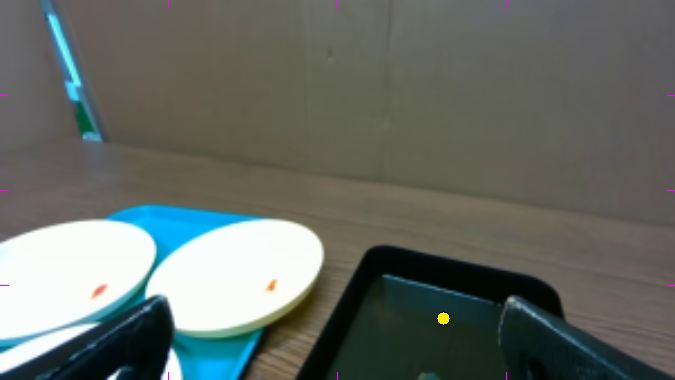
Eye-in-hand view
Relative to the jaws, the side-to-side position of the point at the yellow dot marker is 10 centimetres right.
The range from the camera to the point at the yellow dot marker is 33 centimetres.
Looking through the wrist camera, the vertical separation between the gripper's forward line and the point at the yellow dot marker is 18 centimetres down.
